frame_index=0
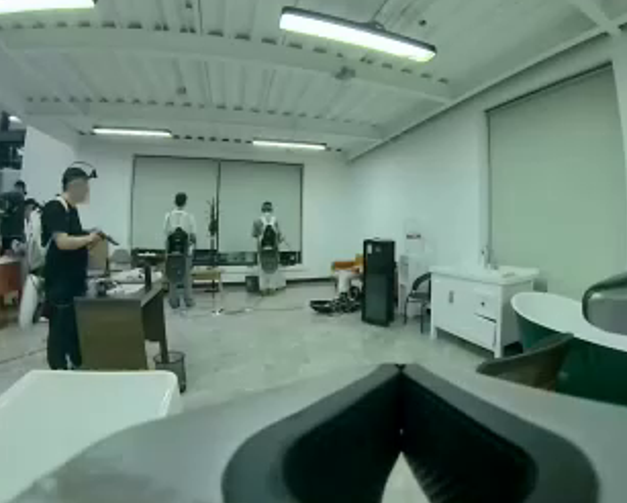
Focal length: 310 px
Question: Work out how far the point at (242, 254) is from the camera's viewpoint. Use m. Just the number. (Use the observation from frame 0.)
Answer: 5.96

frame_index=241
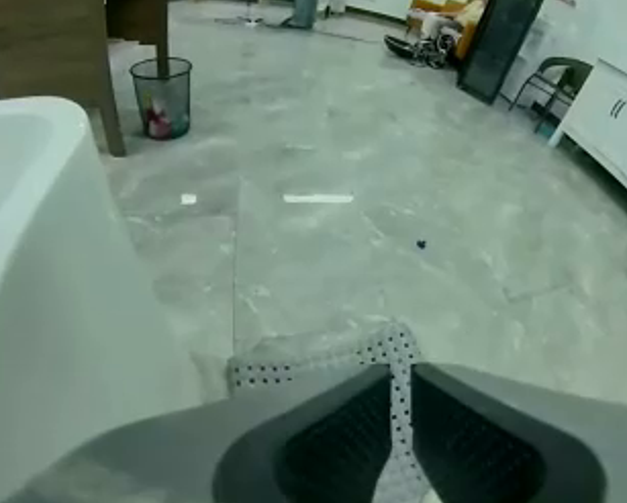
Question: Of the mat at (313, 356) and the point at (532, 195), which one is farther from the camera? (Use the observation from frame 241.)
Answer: point at (532, 195)

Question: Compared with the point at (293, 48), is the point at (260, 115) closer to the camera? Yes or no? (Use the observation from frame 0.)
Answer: no

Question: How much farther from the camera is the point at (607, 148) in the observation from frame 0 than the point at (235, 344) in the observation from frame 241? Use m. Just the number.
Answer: 0.82

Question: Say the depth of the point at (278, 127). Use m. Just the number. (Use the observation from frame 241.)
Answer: 1.34

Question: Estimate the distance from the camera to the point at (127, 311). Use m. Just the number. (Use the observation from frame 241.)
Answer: 0.34

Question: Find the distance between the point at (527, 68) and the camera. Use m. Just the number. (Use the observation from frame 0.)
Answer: 2.06

